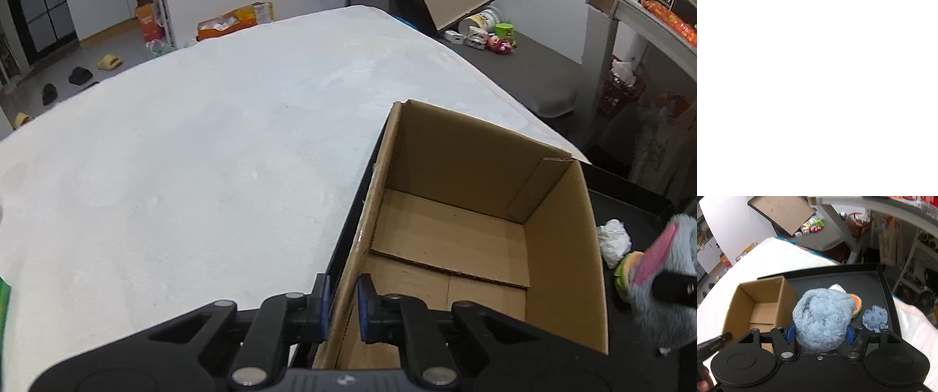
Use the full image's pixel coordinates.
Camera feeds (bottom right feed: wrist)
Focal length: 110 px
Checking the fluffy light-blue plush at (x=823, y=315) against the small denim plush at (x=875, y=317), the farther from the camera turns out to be the small denim plush.
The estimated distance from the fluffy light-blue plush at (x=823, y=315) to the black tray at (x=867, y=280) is 22.0cm.
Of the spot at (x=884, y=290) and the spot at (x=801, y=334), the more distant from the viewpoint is the spot at (x=884, y=290).
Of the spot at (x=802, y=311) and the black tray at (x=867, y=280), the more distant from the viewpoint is the black tray at (x=867, y=280).
